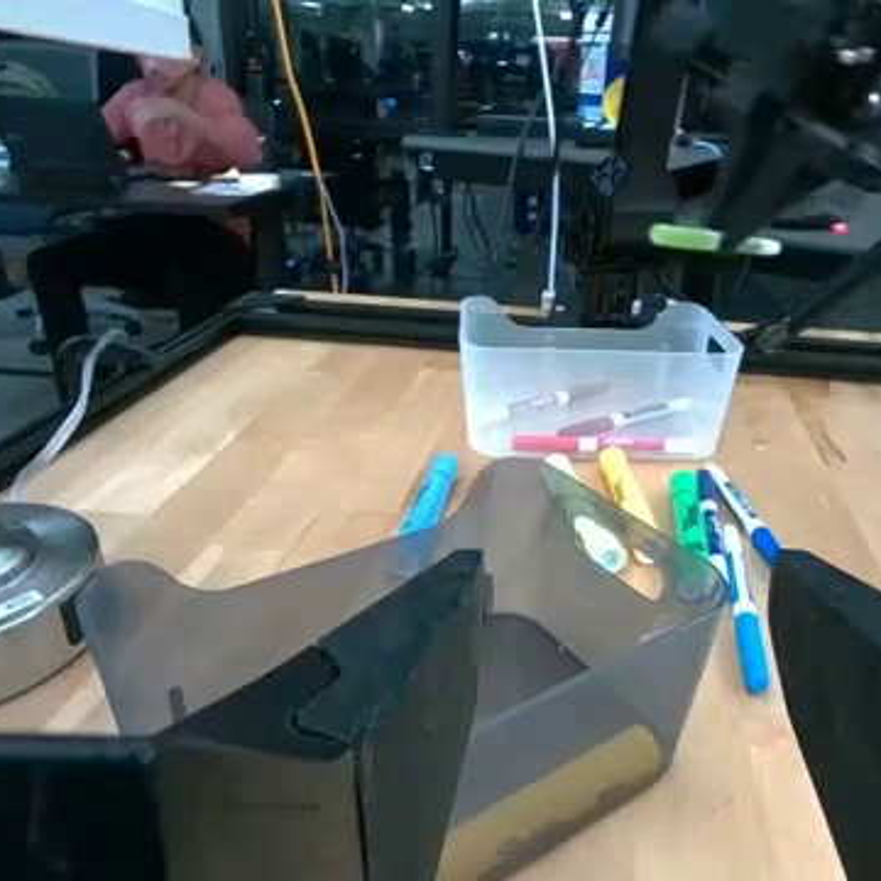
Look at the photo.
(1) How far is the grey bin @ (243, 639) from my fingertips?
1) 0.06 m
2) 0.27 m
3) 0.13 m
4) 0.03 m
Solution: 2
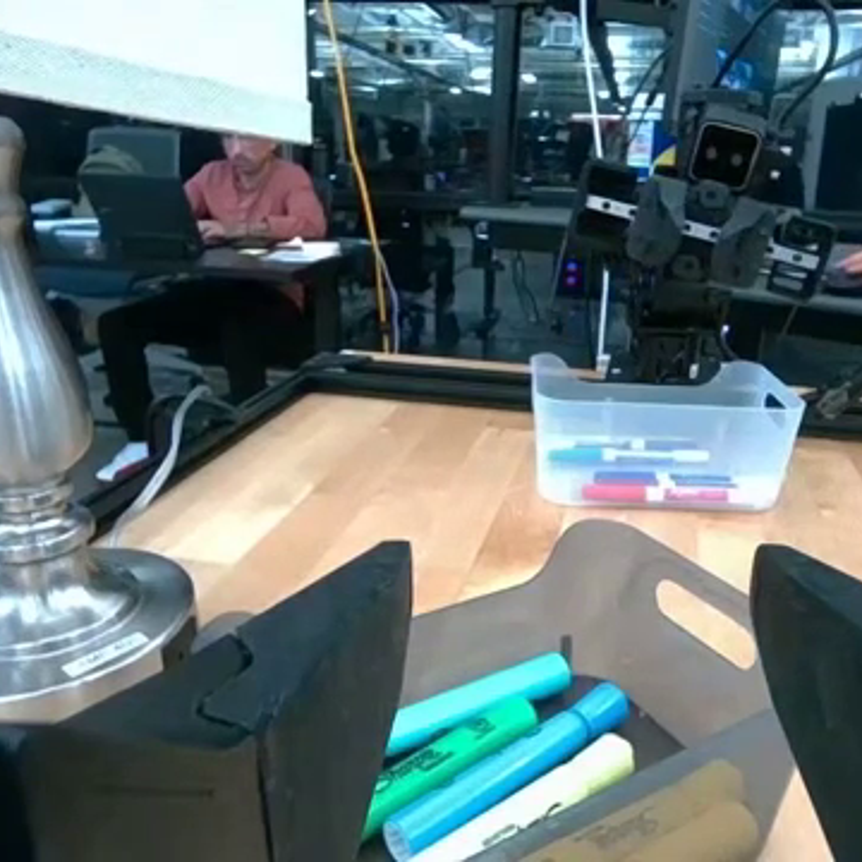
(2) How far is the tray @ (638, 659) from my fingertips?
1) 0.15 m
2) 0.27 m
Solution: 2
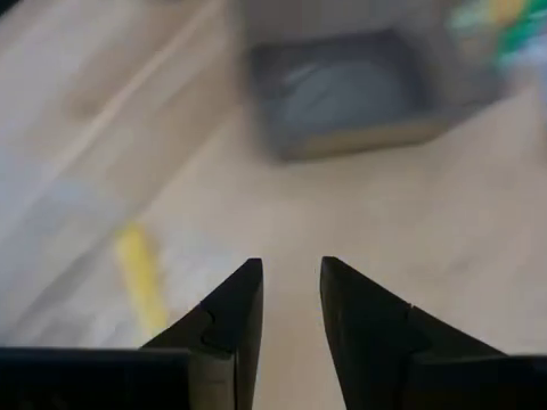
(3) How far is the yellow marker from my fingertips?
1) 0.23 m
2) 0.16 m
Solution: 1
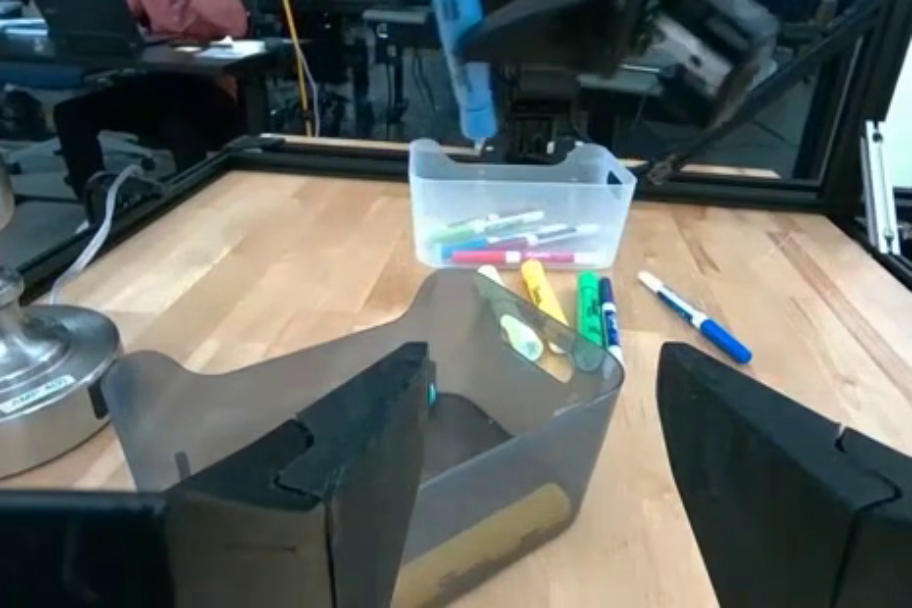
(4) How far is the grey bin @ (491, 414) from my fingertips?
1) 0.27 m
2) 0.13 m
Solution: 1
